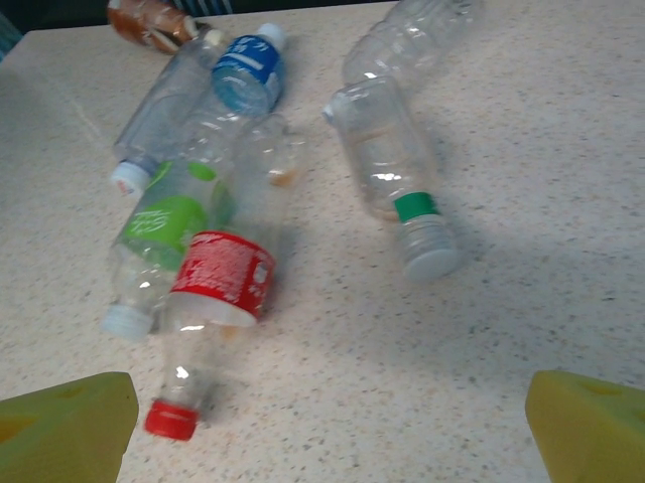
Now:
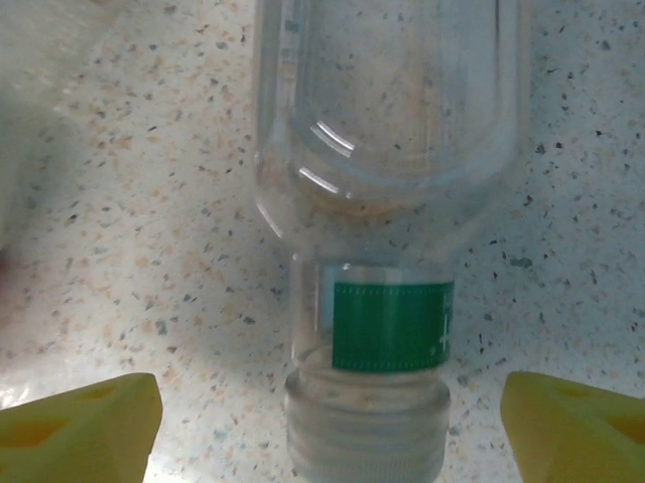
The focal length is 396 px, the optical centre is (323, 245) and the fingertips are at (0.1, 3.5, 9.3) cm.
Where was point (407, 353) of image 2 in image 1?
[423, 209]
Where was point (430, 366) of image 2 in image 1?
[434, 213]
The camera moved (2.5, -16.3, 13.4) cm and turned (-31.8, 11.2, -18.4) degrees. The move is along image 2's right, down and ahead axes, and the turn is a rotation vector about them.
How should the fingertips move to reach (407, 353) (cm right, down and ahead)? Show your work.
Same point in image 1: (423, 209)
Lens distortion: small
Without the rotation = (423, 209) rotated by (31.8, -11.2, 18.4) degrees = (402, -12)
Disparity in y = -12 - 353 = -365 px
Pixels from centre = -12 - 245 = -257 px
Depth = (focal length · move down - pixels from centre · move ahead) / disparity = (396 · (-16.3) - (-257) · 13.4) / (-365) = (-6454.8 - (-3443.8)) / (-365) = -3011 / (-365) = 8.2 cm
Right of the camera = (x - centre x) · depth / focal length = (407 - 323) · 8.2 / 396 = 1.7 cm
Down from the camera = (y - centre y) · depth / focal length = (353 - 245) · 8.2 / 396 = 2.2 cm
Offset = (right, down, depth) - fingertips = (1.7, 2.2, 8.2) - (0.1, 3.5, 9.3) = (1.6, -1.3, -1.1) cm
Is that point where the fingertips would close? maybe
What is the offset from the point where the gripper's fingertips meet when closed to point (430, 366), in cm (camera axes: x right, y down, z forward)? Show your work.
Same point in image 1: (434, 213)
Lens distortion: small
Without the rotation = (434, 213) rotated by (31.8, -11.2, 18.4) degrees = (411, -1)
Disparity in y = -1 - 366 = -367 px
Pixels from centre = -1 - 245 = -246 px
Depth = (focal length · move down - pixels from centre · move ahead) / disparity = (396 · (-16.3) - (-246) · 13.4) / (-367) = (-6454.8 - (-3296.4)) / (-367) = -3158.4 / (-367) = 8.6 cm
Right of the camera = (x - centre x) · depth / focal length = (430 - 323) · 8.6 / 396 = 2.3 cm
Down from the camera = (y - centre y) · depth / focal length = (366 - 245) · 8.6 / 396 = 2.6 cm
Offset = (right, down, depth) - fingertips = (2.3, 2.6, 8.6) - (0.1, 3.5, 9.3) = (2.2, -0.9, -0.7) cm
Is that point where the fingertips would close? maybe
